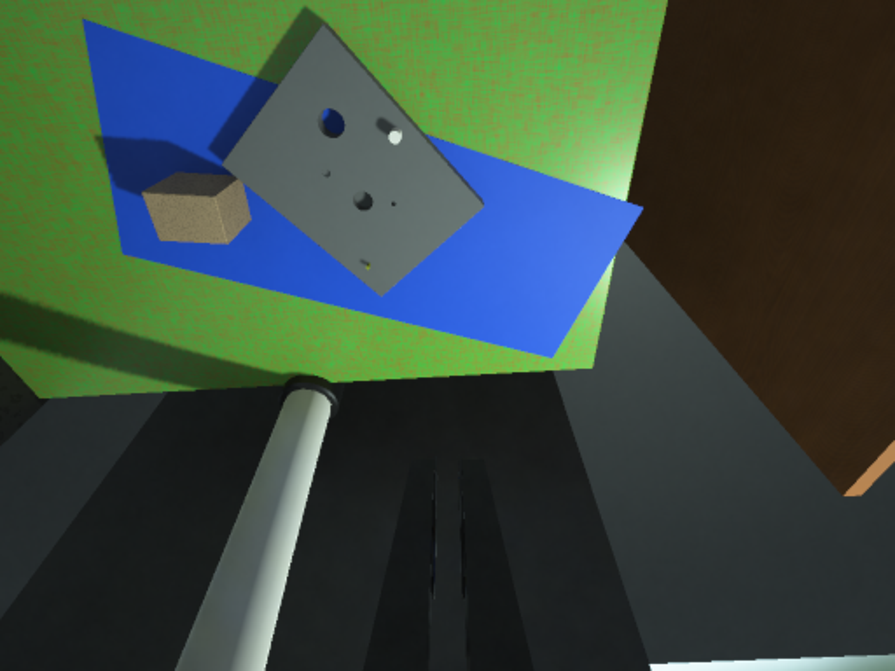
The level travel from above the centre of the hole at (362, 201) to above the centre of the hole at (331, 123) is 7.8 cm.
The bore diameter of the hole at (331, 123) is 2.6 cm.
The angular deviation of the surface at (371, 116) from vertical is 90°.
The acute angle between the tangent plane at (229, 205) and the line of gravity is 0°.
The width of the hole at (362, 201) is 2.1 cm.
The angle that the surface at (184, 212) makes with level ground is 0°.
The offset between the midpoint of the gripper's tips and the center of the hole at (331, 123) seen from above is 11.2 cm.
